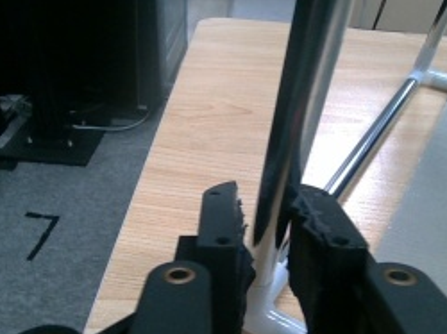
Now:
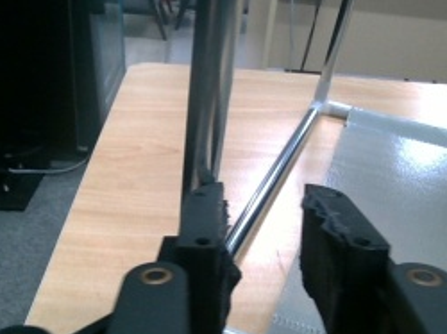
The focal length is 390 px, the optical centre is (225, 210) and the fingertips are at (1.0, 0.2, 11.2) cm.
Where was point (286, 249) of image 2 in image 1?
[366, 221]
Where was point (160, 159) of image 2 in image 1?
[232, 120]
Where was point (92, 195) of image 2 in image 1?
[164, 154]
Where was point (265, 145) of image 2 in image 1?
[352, 110]
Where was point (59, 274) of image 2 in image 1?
[134, 232]
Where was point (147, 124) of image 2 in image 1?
[218, 82]
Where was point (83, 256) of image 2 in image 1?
[157, 215]
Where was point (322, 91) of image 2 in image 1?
[425, 59]
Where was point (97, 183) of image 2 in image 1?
[169, 141]
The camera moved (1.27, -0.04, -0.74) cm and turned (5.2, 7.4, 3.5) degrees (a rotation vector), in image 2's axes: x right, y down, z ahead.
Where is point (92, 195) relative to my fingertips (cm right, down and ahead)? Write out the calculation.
Same point in image 1: (164, 154)
Lens distortion: small, but the parallax is too slight for a reliable depth
Depth by eye ≈ 21.7 cm
Right of the camera = (x − centre x) × depth / focal length = (92 − 225) × 21.7 / 390 = -7.4 cm
Down from the camera = (y − centre y) × depth / focal length = (195 − 210) × 21.7 / 390 = -0.8 cm
From the fingertips = (right, down, depth) − fingertips = (-7.4, -0.8, 21.7) − (1.0, 0.2, 11.2) = (-8.4, -1.0, 10.5) cm
Between the fingers? no
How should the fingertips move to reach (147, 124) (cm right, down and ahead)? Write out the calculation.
Same point in image 1: (218, 82)
Lens distortion: small, but the parallax is too slight for a reliable depth
Depth by eye ≈ 29.5 cm
Right of the camera = (x − centre x) × depth / focal length = (147 − 225) × 29.5 / 390 = -5.9 cm
Down from the camera = (y − centre y) × depth / focal length = (124 − 210) × 29.5 / 390 = -6.5 cm
From the fingertips = (right, down, depth) − fingertips = (-5.9, -6.5, 29.5) − (1.0, 0.2, 11.2) = (-6.9, -6.7, 18.3) cm
Between the fingers? no
